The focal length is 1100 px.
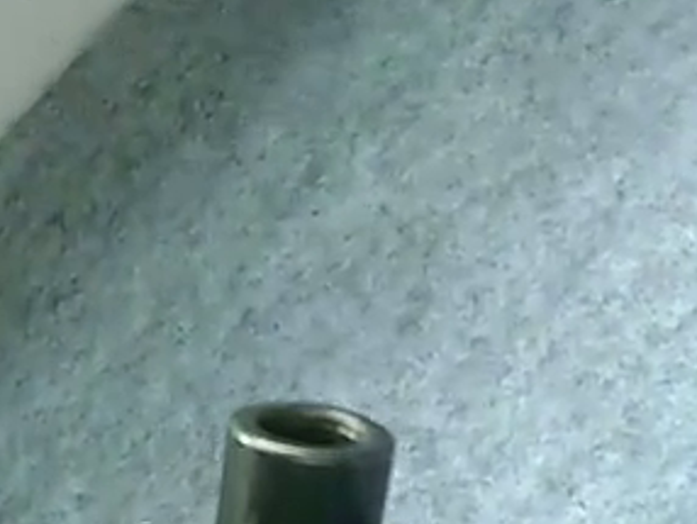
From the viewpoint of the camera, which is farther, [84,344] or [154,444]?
[84,344]

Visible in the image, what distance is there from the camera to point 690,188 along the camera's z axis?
0.766 feet

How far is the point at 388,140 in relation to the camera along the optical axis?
292mm

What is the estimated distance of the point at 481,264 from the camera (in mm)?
253

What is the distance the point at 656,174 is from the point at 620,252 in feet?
0.066

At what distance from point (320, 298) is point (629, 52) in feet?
0.308

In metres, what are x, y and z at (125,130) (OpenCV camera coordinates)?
(-0.072, -0.042, 0.363)

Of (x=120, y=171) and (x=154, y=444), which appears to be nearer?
(x=154, y=444)

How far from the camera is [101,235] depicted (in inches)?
13.34

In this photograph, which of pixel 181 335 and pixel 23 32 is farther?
pixel 23 32

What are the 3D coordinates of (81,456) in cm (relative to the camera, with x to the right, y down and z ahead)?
(-7.1, 5.2, 29.1)

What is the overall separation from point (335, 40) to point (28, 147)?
0.128 meters

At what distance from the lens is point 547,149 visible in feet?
0.855

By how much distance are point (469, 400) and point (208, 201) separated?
0.118 metres

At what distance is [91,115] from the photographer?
0.379 meters

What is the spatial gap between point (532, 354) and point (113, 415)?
12.1 cm

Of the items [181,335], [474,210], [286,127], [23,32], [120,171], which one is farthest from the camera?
[23,32]

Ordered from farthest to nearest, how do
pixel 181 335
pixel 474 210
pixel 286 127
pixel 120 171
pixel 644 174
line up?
pixel 120 171
pixel 286 127
pixel 181 335
pixel 474 210
pixel 644 174

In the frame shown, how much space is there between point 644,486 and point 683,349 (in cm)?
2.9

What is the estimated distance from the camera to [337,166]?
0.297m

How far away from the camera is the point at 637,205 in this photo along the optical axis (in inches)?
9.39

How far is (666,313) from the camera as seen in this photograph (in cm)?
22.0

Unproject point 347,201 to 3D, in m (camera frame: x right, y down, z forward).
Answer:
(0.000, -0.016, 0.288)
